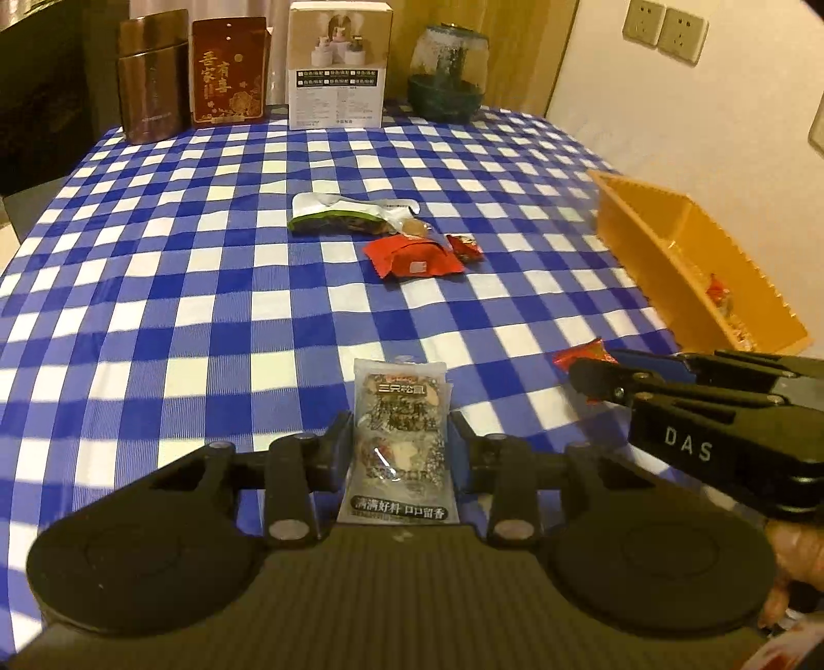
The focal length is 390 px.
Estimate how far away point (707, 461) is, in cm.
8.1
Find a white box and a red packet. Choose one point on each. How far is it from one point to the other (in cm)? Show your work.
White box: pixel (339, 43), depth ≈ 39.4 cm
Red packet: pixel (399, 254), depth ≈ 27.4 cm
Gap across the image ≈ 32.2 cm
Depth gap = 39.4 − 27.4 = 12.0 cm
Distance = √(gap across the image² + depth gap²) = √(32.2² + 12.0²) = 34.4 cm
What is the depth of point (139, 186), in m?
0.34
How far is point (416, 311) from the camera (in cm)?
26.8
